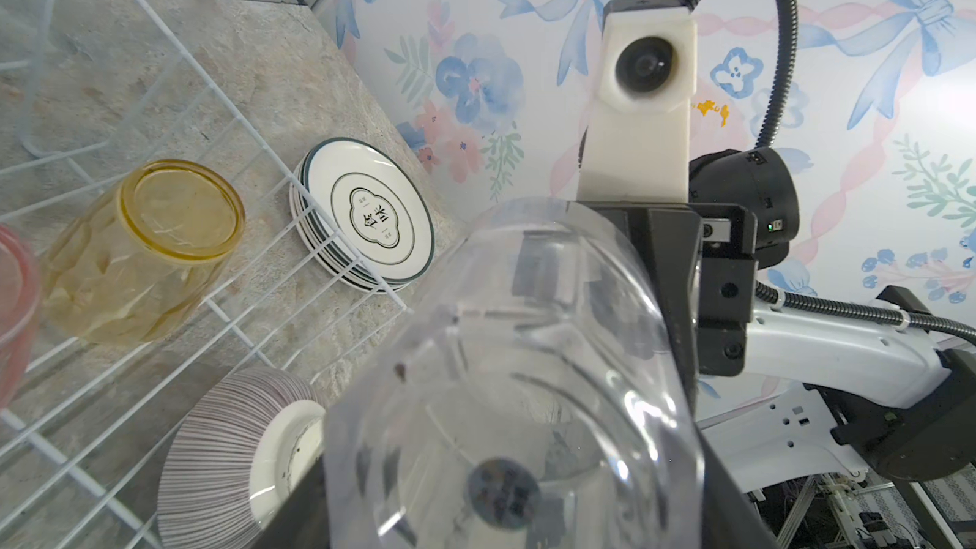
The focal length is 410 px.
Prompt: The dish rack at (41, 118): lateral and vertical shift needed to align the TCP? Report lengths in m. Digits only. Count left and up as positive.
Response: [0.328, 0.012]

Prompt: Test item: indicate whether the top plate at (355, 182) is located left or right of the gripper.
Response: left

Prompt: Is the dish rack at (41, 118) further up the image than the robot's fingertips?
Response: yes

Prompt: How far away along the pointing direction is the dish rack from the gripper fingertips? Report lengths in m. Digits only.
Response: 0.241

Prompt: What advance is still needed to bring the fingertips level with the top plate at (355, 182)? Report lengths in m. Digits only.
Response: 0.397

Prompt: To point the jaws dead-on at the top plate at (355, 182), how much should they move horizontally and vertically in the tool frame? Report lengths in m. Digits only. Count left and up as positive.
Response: [0.161, -0.101]

